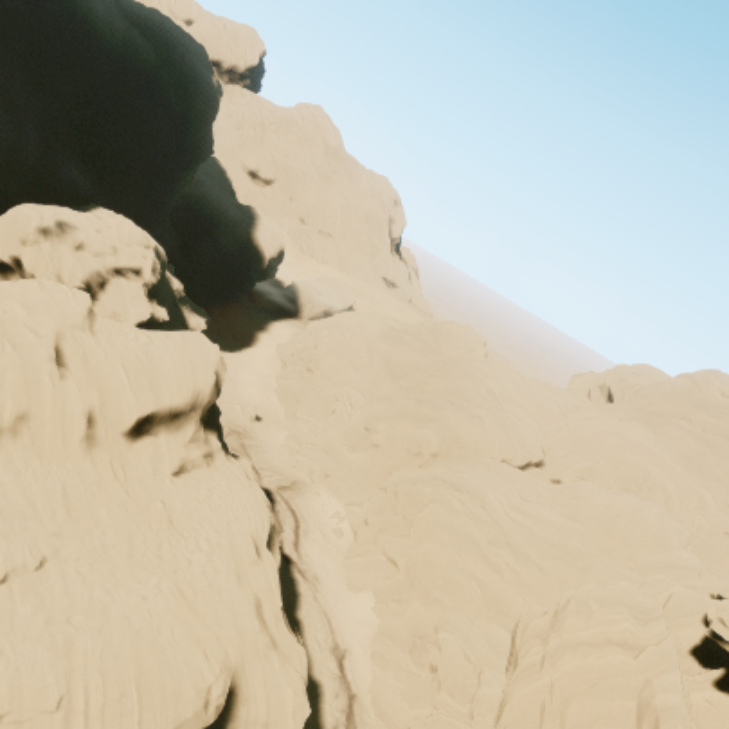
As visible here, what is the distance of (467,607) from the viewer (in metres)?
34.2

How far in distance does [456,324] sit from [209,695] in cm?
4590

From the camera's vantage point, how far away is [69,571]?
20095mm

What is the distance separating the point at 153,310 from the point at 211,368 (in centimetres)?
1787

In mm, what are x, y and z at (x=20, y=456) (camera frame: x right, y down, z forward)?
(-13358, 3524, 22550)

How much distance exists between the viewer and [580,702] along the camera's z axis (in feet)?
50.0

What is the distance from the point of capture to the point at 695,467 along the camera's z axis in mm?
44252

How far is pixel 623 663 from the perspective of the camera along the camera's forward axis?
15.6 metres

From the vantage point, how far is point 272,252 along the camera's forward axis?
75212 mm

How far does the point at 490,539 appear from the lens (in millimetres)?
36584

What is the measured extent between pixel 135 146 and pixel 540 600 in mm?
51761

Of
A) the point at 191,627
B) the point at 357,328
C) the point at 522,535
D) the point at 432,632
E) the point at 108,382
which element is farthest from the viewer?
the point at 357,328

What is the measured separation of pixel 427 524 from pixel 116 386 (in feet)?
68.9

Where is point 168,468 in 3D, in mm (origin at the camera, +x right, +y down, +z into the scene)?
(-9536, 5017, 28182)

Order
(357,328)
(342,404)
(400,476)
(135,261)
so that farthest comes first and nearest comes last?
(357,328) → (342,404) → (135,261) → (400,476)

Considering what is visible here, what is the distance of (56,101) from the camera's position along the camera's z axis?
5031 cm

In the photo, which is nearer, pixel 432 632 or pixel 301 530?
pixel 432 632

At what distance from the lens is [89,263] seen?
41.9 m

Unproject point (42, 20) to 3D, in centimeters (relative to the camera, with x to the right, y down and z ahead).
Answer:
(-2711, -2896, 4755)

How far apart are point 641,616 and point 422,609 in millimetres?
19986

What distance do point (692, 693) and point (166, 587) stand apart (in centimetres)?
1754

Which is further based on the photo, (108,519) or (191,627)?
(108,519)

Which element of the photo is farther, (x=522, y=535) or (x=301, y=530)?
(x=301, y=530)
